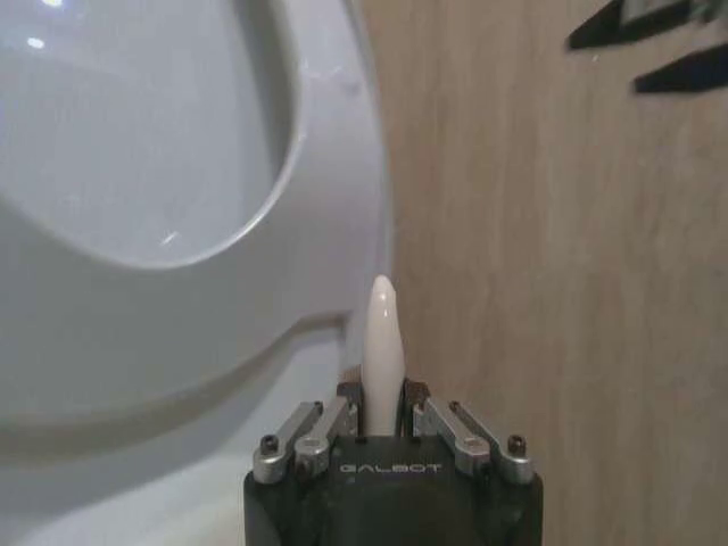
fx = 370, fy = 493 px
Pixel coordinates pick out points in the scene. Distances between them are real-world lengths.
[request] What is the Euclidean distance between the point at 556,389 and the point at 683,513? No need to be exact.
[reply] About 0.18 metres, straight-line.
[request] What is the Euclidean distance between the point at 510,323 and the point at 706,156? No need to be exact.
[reply] About 0.29 metres, straight-line.
[request] What is the Euclidean distance between the point at 662,206 and the point at 556,364? No need to be exact.
[reply] About 0.21 metres, straight-line.
[request] Tell me which of the point at 510,323 and the point at 706,156 sits nearer to the lens.
[reply] The point at 706,156, it seems.
[request] What's the z-distance of the point at 662,206 from the camera? No need to be exact.
[reply] Estimated at 0.49 metres.
[request] What distance is the point at 561,127 from the camera at? No need to be exact.
[reply] Its depth is about 0.56 metres.
[request] What depth does the camera see the point at 556,364 at? No need to be exact.
[reply] Looks like 0.57 metres.
